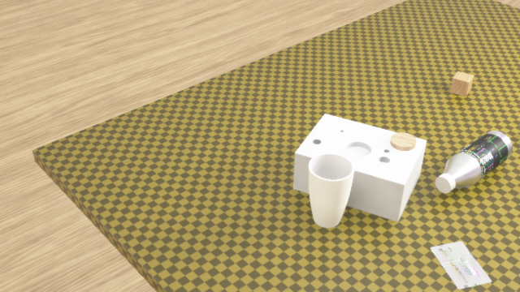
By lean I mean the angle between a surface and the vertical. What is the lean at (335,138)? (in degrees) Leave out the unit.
90

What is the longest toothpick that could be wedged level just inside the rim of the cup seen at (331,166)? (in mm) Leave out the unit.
64

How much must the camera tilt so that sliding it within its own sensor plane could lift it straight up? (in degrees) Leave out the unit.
36

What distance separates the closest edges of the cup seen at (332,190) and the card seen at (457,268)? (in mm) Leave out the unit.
141

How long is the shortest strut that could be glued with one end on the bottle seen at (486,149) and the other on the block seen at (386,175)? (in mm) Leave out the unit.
32

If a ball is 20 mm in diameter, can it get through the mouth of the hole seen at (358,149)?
Yes

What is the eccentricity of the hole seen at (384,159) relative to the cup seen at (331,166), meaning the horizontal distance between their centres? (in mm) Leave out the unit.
108

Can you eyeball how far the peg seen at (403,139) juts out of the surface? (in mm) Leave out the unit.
8

